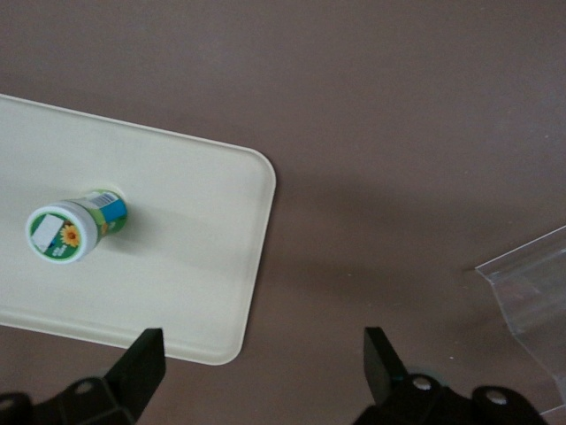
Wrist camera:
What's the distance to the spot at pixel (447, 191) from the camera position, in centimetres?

37 cm

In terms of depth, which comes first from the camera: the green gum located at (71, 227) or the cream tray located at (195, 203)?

the green gum

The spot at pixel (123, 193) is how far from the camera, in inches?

15 in

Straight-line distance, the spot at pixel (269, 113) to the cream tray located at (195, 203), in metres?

0.12 m

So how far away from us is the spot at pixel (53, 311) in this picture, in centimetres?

41 cm

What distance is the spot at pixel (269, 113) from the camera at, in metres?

0.35 m

